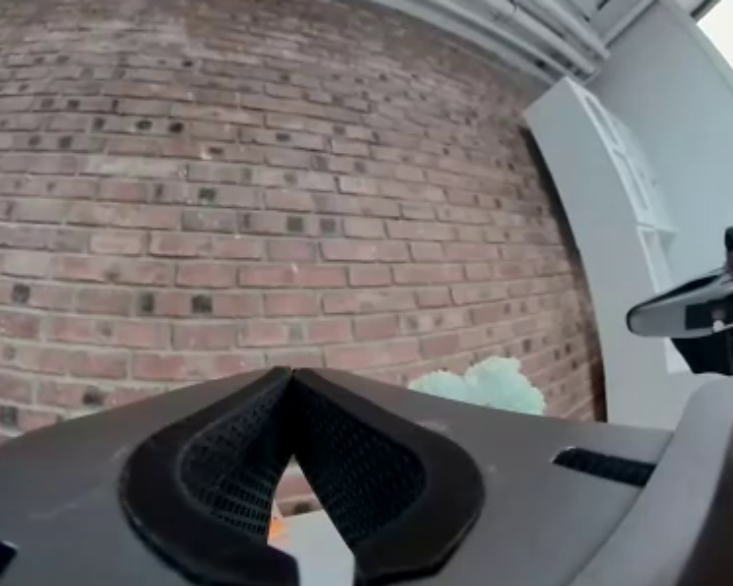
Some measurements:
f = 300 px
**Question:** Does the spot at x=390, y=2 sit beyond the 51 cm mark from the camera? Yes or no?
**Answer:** Yes

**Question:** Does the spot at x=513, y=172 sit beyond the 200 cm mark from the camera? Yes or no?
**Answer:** No

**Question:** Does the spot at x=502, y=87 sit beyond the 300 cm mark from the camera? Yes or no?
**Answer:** No

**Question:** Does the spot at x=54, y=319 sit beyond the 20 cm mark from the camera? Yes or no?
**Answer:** Yes

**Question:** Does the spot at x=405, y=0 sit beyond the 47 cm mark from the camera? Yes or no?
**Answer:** Yes

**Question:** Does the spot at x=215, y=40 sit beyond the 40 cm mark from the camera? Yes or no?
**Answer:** Yes

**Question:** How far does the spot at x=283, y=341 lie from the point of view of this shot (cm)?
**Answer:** Roughly 56.8 cm

